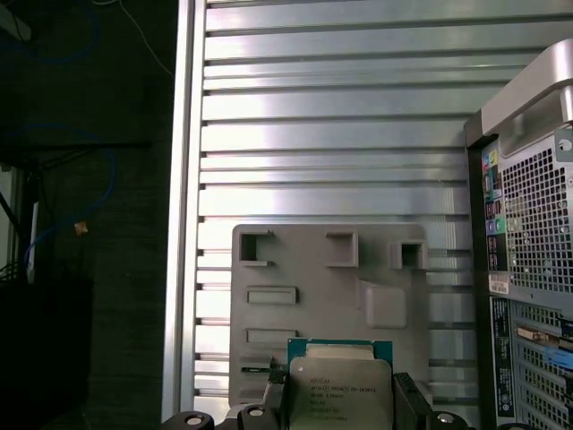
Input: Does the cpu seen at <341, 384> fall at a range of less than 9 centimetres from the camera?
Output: No.
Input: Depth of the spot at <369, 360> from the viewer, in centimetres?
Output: 14.0 centimetres.
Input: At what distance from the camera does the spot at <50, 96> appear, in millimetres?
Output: 1410 millimetres.
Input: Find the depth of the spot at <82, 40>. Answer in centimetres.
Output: 142.3 centimetres.
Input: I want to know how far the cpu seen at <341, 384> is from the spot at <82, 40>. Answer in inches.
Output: 68.2 inches.
